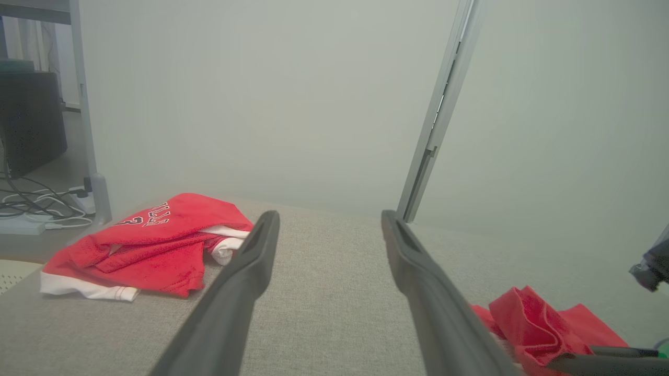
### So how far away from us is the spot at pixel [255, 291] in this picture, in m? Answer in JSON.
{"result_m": 0.08}

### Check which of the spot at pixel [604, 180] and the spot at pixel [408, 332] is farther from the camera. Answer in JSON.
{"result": "spot at pixel [604, 180]"}

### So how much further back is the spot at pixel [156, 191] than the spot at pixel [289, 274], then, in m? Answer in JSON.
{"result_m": 0.49}

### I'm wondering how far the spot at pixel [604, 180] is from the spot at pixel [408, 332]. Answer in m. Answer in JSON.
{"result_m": 0.98}

